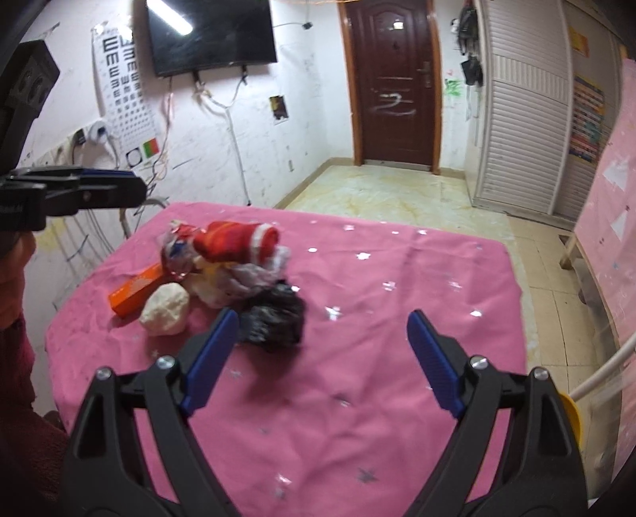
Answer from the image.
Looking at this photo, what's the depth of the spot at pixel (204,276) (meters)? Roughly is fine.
0.22 meters

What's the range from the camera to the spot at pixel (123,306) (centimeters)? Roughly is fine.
20 centimeters

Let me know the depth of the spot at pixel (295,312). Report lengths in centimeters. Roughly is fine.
16 centimeters

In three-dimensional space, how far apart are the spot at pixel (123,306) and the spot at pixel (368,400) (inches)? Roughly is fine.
10 inches

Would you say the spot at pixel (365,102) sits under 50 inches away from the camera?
No

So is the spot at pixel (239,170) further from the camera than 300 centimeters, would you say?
No

